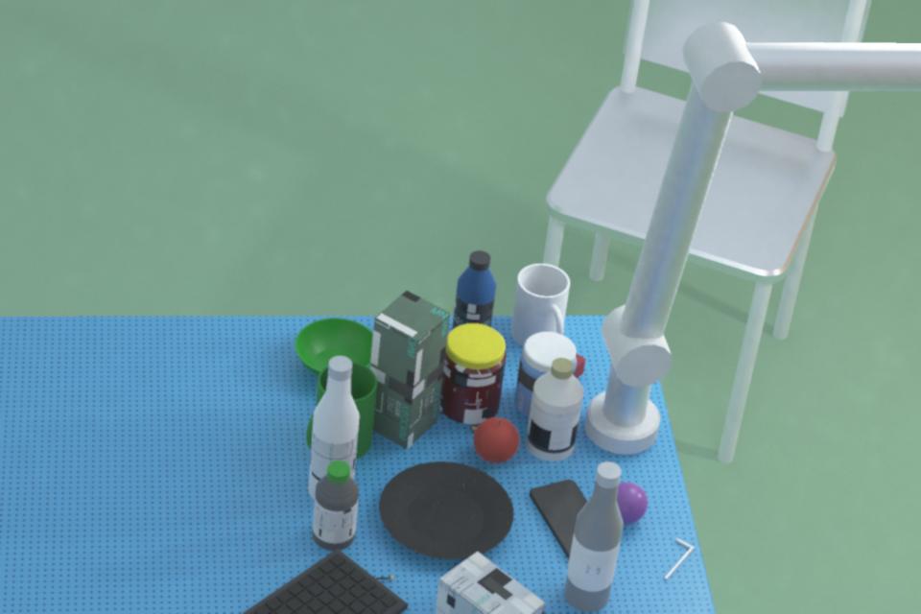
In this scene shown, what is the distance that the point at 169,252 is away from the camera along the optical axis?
188.78 inches

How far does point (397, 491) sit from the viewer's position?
330.8 centimetres

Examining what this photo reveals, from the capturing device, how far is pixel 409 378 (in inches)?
130.18

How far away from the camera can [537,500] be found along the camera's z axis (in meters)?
3.326

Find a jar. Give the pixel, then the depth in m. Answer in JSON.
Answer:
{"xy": [472, 373], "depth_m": 3.368}

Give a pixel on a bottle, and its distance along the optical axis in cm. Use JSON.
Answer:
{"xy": [596, 544], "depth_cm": 310.8}

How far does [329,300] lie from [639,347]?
4.987 ft

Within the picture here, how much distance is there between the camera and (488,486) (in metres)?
3.328

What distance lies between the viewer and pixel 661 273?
323.2 centimetres

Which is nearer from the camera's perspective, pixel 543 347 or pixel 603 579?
pixel 603 579

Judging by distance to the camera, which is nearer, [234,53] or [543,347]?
[543,347]

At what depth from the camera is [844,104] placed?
4401 mm

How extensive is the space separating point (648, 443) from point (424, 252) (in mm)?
1512

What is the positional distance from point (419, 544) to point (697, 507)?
125.4 cm

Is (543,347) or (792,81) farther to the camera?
(543,347)

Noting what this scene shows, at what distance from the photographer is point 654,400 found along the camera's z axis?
3.510 meters

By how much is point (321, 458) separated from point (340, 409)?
87 millimetres

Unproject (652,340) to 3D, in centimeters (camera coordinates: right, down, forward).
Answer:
(25.9, 4.5, 330.3)

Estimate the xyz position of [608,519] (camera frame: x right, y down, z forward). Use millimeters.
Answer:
(187, 268, 3093)
